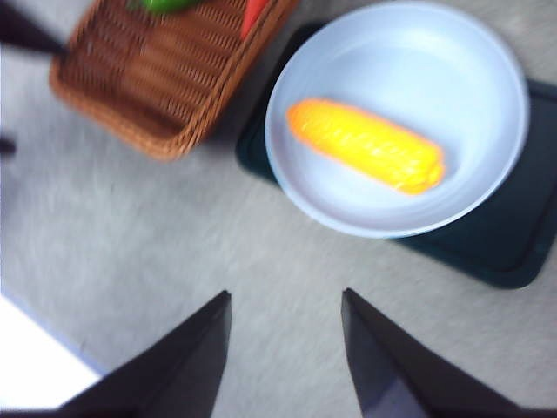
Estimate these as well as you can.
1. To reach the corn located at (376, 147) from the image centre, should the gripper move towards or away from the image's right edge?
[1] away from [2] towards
2
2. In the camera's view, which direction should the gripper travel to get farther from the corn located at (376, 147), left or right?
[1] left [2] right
1
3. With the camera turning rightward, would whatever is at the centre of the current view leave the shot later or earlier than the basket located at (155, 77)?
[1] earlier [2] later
2
